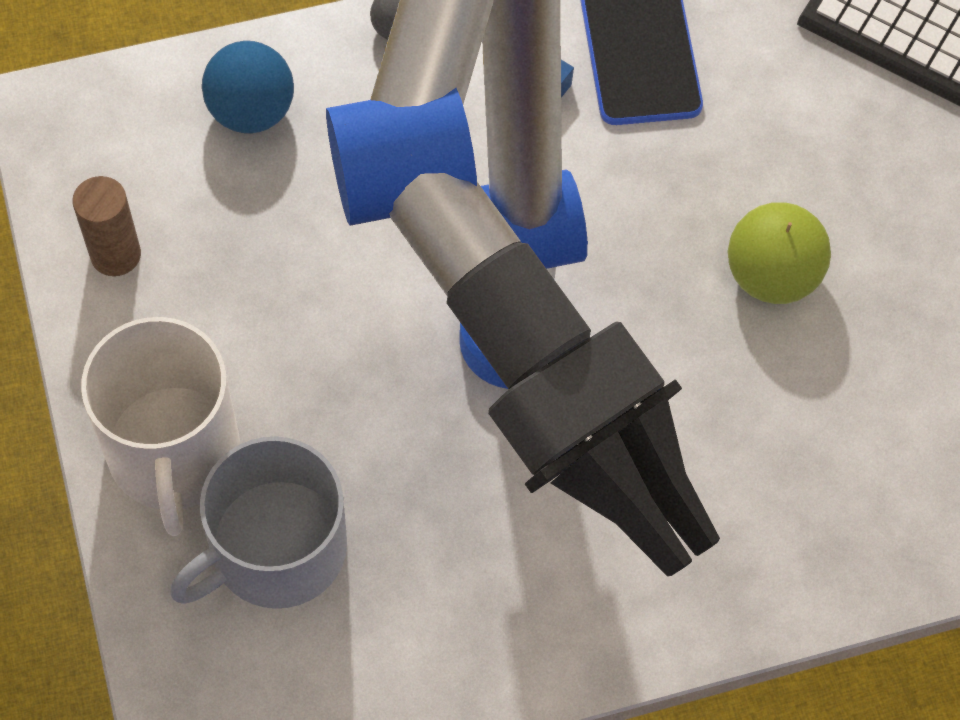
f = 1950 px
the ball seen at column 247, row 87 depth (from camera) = 1.38 metres
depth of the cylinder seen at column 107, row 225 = 1.32 metres
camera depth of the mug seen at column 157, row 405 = 1.34 metres
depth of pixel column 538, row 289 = 0.93 metres
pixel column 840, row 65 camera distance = 1.48 metres
